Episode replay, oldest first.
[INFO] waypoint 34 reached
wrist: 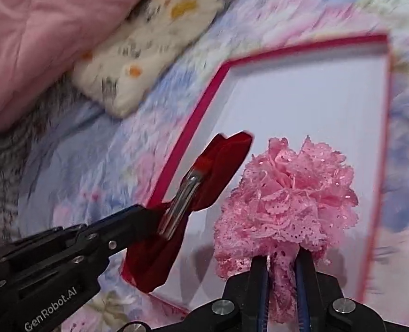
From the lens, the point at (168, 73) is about 52 centimeters away.
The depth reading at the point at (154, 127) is 43 centimeters.
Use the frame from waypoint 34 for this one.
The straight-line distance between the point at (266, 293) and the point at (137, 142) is 38 centimeters.
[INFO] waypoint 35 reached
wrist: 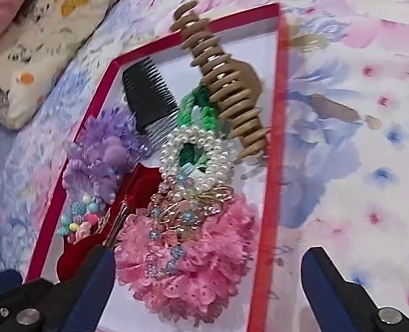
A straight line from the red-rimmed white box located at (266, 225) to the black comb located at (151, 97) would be 19 centimeters long.
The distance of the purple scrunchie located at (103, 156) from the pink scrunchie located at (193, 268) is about 12 centimeters.
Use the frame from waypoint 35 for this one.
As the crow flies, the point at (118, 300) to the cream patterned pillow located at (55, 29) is 53 centimeters.
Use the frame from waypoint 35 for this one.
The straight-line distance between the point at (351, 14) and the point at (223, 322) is 26 centimeters.
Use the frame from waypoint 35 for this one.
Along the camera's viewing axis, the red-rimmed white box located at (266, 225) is 18 centimeters out.
